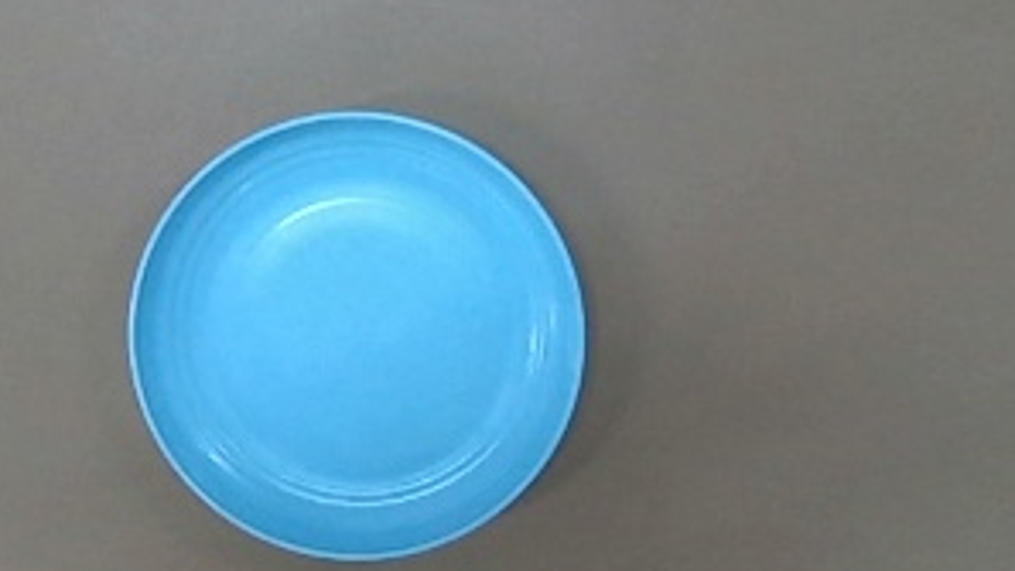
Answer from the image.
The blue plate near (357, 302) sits 59 cm from the camera.
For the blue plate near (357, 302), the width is 20 cm.
